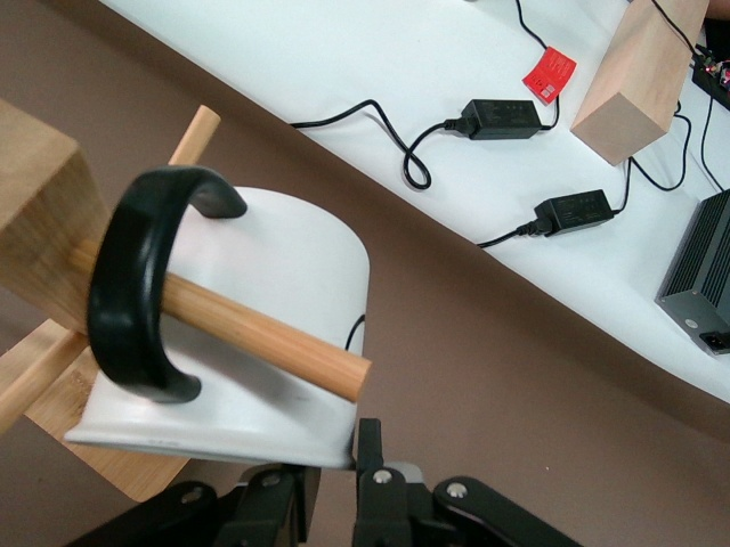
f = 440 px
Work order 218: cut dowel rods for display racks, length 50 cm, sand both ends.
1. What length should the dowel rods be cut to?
50 cm
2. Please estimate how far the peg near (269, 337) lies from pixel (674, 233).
Estimated: 78.4 cm.
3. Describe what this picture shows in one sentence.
A black gripper holds a white mug with a black handle at a wooden rack with round pegs, while black power adapters and a wooden block sit on a white table nearby.
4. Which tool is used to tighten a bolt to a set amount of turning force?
A torque wrench
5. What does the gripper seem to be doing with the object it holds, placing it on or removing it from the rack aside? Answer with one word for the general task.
Hanging
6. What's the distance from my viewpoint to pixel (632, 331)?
About 59.9 cm.
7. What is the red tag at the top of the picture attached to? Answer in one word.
Cable
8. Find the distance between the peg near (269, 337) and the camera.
Around 9.3 cm.
